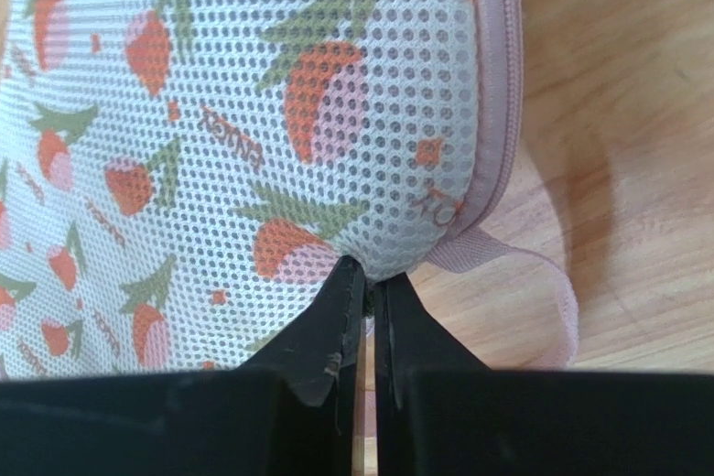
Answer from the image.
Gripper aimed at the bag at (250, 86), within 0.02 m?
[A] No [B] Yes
[A]
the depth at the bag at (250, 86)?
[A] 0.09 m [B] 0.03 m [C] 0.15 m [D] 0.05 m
[C]
